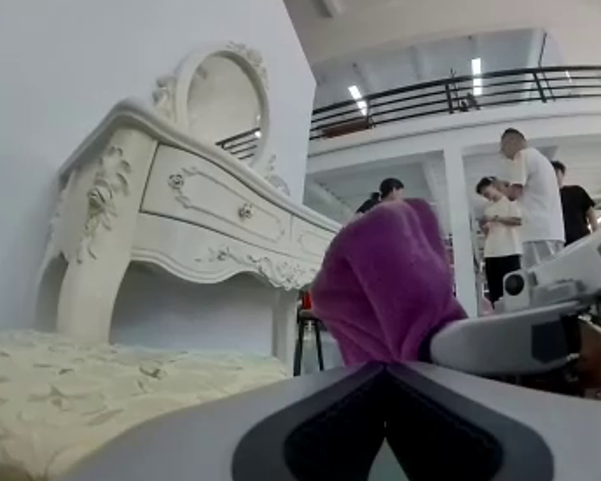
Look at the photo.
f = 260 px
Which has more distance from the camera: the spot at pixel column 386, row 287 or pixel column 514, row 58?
It would be pixel column 514, row 58.
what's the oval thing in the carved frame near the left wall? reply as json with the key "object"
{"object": "mirror"}
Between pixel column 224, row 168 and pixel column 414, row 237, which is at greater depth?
Farther: pixel column 224, row 168
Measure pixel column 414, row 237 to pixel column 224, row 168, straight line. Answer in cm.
Around 49.3 centimetres, point to point.
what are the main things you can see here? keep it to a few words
dressing table, mirror, purple cloth, gripper, people, railing
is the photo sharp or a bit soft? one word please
soft
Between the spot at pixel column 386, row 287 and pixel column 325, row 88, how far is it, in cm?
I get 555.0 centimetres.
